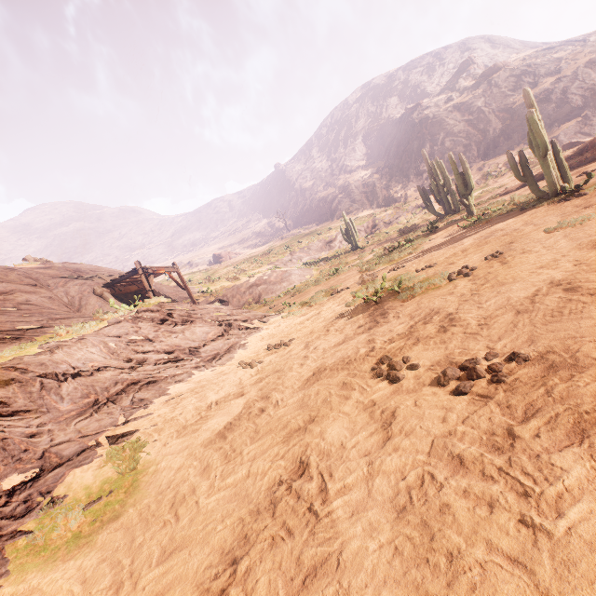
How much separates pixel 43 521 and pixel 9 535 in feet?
0.90

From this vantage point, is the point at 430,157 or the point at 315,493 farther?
the point at 430,157

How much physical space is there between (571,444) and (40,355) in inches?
312

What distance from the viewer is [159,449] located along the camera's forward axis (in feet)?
13.8

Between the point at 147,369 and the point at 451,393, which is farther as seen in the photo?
the point at 147,369

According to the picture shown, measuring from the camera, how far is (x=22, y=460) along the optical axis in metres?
4.02

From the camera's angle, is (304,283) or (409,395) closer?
(409,395)

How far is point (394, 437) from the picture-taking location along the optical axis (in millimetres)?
2678

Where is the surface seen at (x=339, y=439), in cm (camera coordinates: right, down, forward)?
(41, 141, 298)

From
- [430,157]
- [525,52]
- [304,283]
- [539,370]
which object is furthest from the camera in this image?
[525,52]

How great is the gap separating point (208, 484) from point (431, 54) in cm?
10621

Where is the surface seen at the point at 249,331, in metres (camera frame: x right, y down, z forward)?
(-1.57, 1.09, 9.56)

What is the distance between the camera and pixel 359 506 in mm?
2168

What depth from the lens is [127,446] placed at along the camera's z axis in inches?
163

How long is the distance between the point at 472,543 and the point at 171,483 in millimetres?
3176

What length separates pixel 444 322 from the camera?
461 centimetres

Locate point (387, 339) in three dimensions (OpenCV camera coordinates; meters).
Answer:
(1.49, 0.69, 4.94)

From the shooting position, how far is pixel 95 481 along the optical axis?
3758mm

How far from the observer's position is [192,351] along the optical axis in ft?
25.7

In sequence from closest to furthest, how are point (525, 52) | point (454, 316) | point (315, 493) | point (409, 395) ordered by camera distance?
point (315, 493) → point (409, 395) → point (454, 316) → point (525, 52)

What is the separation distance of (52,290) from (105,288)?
213 cm

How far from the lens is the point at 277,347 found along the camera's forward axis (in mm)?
7480

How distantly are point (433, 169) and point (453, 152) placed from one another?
33.3 m
